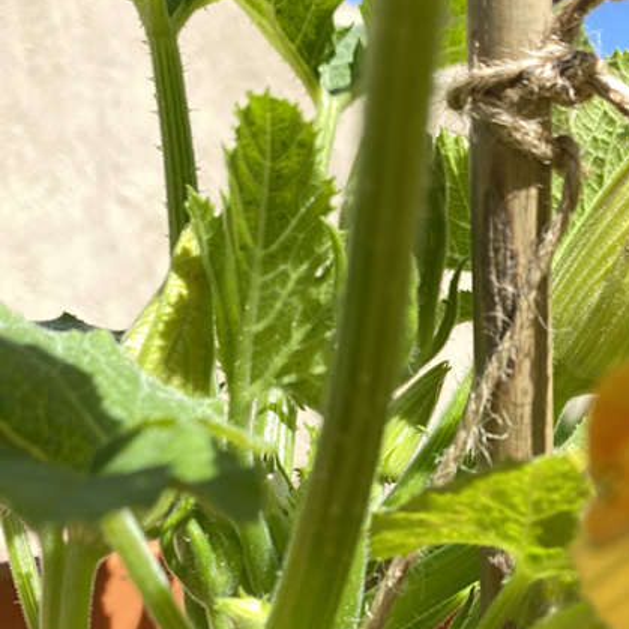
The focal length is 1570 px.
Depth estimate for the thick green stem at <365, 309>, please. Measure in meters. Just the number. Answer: 0.286
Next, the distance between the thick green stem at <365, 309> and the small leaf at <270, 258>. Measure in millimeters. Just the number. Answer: 135
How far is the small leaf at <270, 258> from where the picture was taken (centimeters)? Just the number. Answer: 41.4
